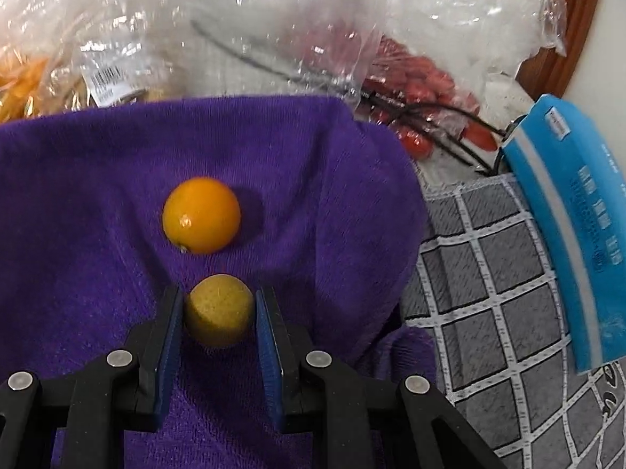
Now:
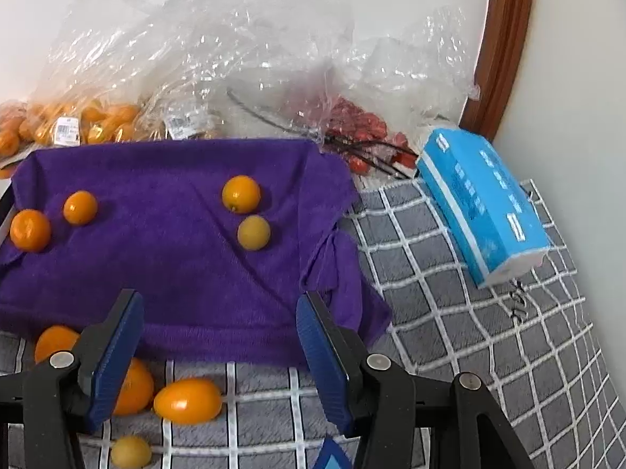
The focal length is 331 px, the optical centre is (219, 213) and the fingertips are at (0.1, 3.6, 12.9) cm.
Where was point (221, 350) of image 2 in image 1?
out of view
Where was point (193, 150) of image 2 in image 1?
[120, 123]
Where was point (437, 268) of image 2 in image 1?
[540, 354]
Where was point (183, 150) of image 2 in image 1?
[105, 125]
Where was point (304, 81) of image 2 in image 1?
out of view
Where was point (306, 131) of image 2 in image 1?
[326, 81]
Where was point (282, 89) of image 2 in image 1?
[281, 7]
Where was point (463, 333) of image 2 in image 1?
[551, 463]
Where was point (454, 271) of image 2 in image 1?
[559, 354]
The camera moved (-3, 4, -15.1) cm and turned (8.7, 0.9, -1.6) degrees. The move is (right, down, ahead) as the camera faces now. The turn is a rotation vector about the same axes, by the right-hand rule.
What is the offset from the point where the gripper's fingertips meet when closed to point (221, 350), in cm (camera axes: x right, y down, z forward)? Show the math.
In image 1: out of view, so can't triangulate
Depth ≈ 19.7 cm
Right of the camera ≈ 0.2 cm
Down from the camera ≈ 8.7 cm
Offset = (right, down, depth) - fingertips = (0.2, 8.7, 19.7) - (0.1, 3.6, 12.9) = (0.1, 5.1, 6.8) cm
Between the fingers? no
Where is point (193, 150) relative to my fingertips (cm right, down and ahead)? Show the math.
In image 1: (120, 123)
Lens distortion: small
Without the rotation = (120, 123) rotated by (-8.7, -0.9, 1.6) degrees = (119, 172)
Disparity in x = 119 - 193 = -74 px
Pixels from centre = 119 - 219 = -100 px
Depth = (focal length * move right - pixels from centre * move ahead) / disparity = (331 * (-3) - (-100) * (-15.1)) / (-74) = (-993 - 1510) / (-74) = -2503 / (-74) = 33.8 cm
Right of the camera ≈ -2.7 cm
Down from the camera ≈ -6.6 cm
Offset = (right, down, depth) - fingertips = (-2.7, -6.6, 33.8) - (0.1, 3.6, 12.9) = (-2.8, -10.2, 20.9) cm
Between the fingers? no
